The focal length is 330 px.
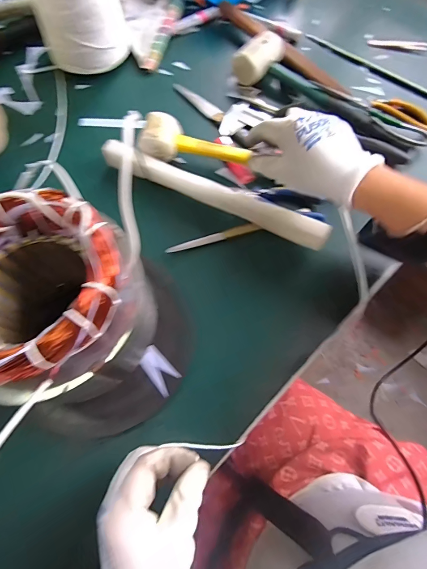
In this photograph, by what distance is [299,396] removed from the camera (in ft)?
1.651

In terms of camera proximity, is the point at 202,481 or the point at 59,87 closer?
the point at 202,481

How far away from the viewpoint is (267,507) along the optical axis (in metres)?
0.417

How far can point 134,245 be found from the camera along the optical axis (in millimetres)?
227

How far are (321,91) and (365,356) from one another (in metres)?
0.940

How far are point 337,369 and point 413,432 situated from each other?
0.280 metres

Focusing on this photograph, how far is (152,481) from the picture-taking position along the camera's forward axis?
271 mm

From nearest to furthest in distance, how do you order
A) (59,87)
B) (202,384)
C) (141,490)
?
(141,490)
(202,384)
(59,87)

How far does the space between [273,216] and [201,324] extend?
0.509ft

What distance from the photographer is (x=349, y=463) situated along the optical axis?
0.456 metres

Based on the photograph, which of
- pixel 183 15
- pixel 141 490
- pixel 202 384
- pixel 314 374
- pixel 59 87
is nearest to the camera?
pixel 141 490

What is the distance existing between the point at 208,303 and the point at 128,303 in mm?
156

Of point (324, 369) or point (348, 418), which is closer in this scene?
point (348, 418)

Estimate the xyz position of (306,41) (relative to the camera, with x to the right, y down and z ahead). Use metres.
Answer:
(0.159, -0.415, 0.545)

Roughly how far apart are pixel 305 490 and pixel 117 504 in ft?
0.886

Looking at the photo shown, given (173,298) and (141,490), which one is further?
(173,298)

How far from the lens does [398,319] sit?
1.149 meters

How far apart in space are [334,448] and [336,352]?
0.739 m

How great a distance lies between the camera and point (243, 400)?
390 mm

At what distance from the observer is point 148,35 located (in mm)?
514

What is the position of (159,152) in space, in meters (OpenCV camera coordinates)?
(-0.070, -0.169, 0.412)

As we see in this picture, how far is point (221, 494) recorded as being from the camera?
1.617 ft

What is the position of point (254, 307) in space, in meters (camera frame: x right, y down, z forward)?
(0.050, 0.028, 0.416)
